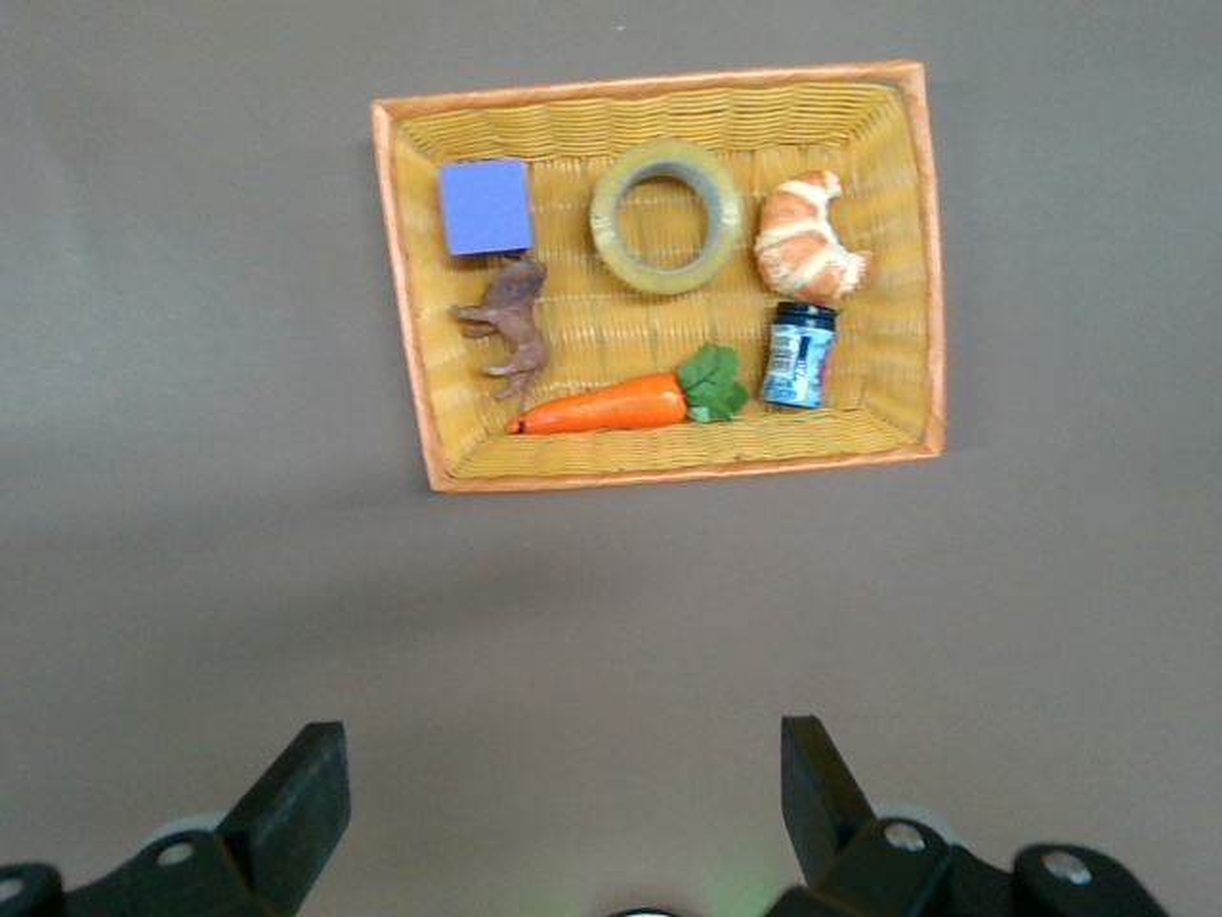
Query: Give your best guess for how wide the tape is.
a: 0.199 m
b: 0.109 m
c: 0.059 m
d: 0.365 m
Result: b
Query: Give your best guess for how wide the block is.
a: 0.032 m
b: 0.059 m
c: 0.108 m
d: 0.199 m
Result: b
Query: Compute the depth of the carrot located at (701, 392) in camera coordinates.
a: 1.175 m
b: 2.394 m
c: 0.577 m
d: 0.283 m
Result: c
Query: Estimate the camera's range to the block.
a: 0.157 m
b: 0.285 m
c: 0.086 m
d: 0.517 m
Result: d
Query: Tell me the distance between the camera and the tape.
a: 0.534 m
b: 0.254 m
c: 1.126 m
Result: a
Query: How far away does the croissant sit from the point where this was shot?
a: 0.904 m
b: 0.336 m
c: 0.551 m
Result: c
